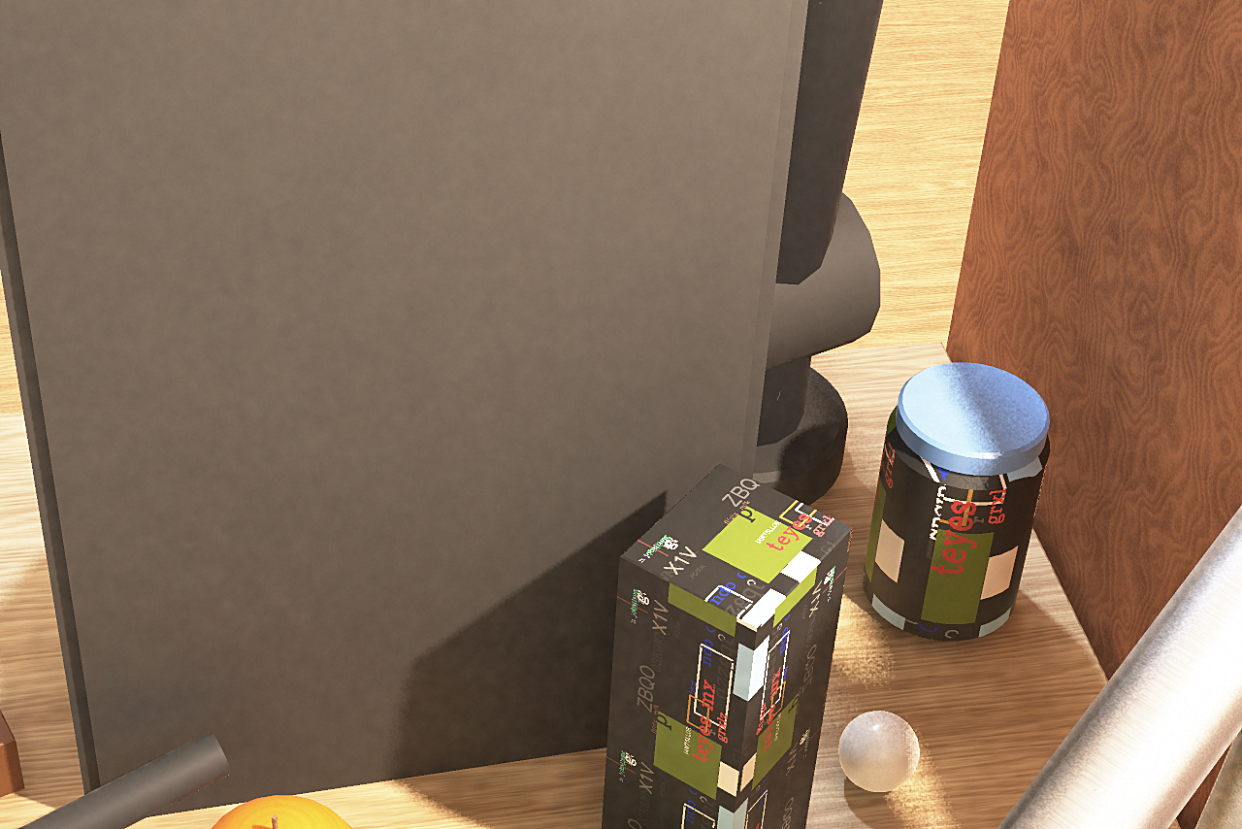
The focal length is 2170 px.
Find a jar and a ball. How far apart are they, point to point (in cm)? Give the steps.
Jar: pixel (956, 501), depth ≈ 109.1 cm
Ball: pixel (878, 751), depth ≈ 105.0 cm
Offset in the image plane ≈ 12.8 cm
Depth offset = 109.1 − 105.0 = 4.1 cm
Distance = √(offset in the image plane² + depth offset²) = √(12.8² + 4.1²) = 13.4 cm
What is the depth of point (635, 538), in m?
1.002
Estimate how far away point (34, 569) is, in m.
1.168
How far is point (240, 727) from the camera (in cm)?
101.7
